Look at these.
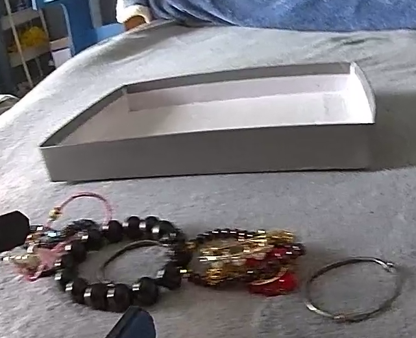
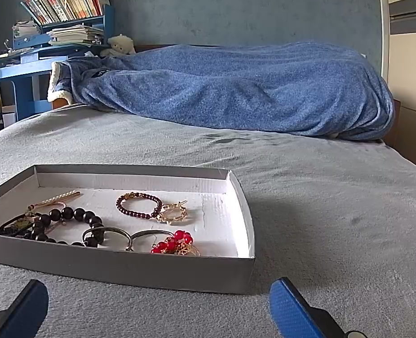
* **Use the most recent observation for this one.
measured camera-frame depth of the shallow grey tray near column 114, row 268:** 0.194 m
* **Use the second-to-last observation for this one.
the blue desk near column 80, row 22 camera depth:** 2.047 m
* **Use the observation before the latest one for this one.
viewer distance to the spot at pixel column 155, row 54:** 0.885 m
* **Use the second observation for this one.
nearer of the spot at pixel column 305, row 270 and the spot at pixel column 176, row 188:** the spot at pixel column 305, row 270
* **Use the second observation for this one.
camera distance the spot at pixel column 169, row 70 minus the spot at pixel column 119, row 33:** -0.555 m
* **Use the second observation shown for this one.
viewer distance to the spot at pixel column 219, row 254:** 0.254 m
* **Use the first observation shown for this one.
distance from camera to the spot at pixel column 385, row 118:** 0.363 m
